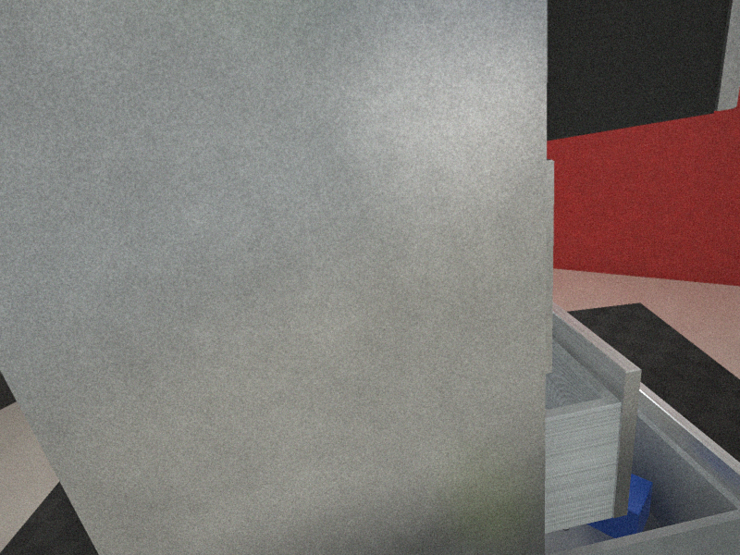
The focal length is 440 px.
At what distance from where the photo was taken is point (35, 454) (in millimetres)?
2105

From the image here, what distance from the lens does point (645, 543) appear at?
0.39 metres

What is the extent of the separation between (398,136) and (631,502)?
0.50 metres

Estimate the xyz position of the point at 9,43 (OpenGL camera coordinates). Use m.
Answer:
(-0.154, 0.100, -0.189)

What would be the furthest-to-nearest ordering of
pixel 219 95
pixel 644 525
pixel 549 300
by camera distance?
pixel 644 525
pixel 549 300
pixel 219 95

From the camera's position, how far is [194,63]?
0.658 ft

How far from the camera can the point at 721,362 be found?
6.607 feet

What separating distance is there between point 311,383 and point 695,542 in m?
0.39

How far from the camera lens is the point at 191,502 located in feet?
0.94

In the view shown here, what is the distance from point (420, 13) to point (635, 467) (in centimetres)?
57.9

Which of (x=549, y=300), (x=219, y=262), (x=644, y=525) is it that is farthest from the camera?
(x=644, y=525)

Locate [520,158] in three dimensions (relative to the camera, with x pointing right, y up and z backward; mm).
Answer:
(80, 63, -236)

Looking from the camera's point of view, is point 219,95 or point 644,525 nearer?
point 219,95

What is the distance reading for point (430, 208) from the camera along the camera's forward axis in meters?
0.24

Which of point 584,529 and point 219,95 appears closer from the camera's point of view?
point 219,95

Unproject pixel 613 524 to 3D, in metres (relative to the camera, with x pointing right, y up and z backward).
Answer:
(0.276, -0.280, -0.502)

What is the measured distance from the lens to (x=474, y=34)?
0.21 metres

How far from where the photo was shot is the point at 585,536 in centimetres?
51.7

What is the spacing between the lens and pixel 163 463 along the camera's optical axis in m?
0.27

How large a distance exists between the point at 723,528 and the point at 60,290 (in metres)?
0.55

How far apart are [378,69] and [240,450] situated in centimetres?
23.5

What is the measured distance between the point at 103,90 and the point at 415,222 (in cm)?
16.1

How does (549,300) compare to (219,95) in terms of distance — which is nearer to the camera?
(219,95)
